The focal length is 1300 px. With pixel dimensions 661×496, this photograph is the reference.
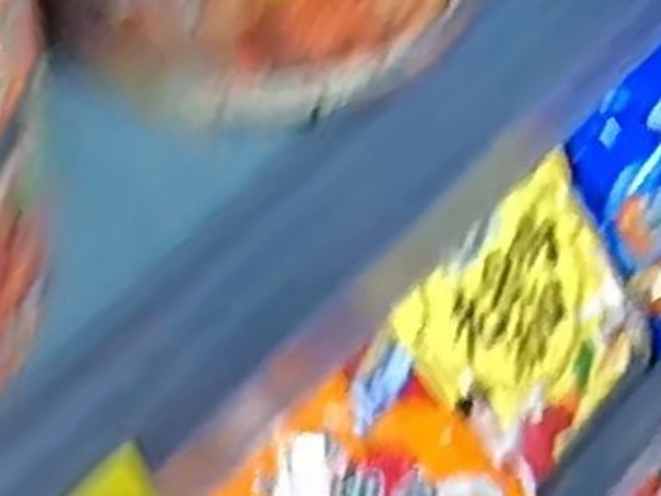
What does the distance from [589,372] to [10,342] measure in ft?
1.427

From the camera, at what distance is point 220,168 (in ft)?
0.960

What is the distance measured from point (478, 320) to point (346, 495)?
11.2cm

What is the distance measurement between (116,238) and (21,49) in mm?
68

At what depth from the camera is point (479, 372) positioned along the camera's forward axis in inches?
23.64

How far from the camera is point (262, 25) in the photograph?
268 mm

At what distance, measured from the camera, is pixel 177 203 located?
28.5cm

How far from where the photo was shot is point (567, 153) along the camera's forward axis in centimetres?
65.3

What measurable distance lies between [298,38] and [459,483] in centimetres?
32.7

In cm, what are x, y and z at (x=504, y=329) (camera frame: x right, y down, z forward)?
(8.0, 3.8, 60.6)

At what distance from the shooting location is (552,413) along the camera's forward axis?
2.026 ft

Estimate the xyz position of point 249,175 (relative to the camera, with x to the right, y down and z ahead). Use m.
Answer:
(-0.018, -0.016, 0.294)

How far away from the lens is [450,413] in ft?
1.878

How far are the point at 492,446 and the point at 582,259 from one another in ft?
0.355

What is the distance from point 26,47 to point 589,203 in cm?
47.3

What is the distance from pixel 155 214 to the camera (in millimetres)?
281

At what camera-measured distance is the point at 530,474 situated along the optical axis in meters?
0.607

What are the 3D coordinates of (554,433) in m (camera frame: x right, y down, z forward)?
(0.106, 0.088, 0.616)
